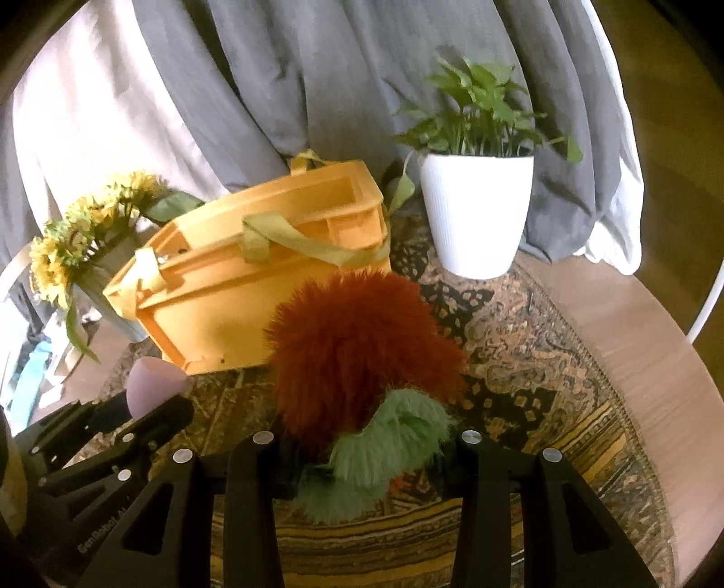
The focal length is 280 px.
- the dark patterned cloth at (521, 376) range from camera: 8 in
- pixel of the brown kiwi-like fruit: not in view
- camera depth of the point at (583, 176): 9 in
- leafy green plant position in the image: (480, 109)
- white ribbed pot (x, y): (475, 213)
